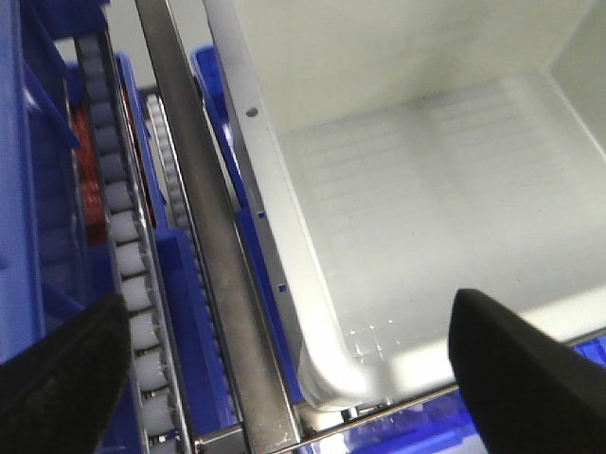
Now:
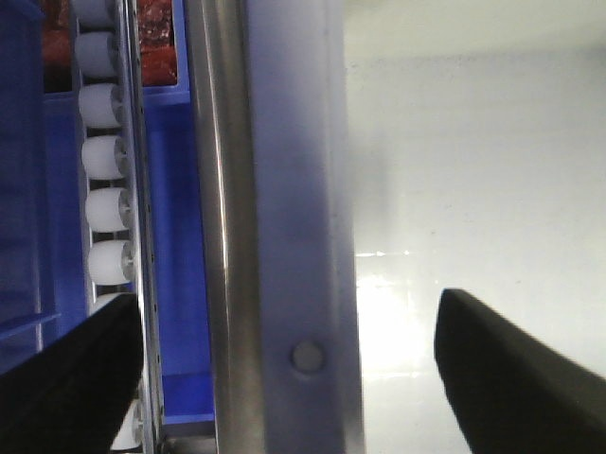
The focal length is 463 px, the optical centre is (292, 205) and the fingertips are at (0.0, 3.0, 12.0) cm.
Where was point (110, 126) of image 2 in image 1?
[132, 238]
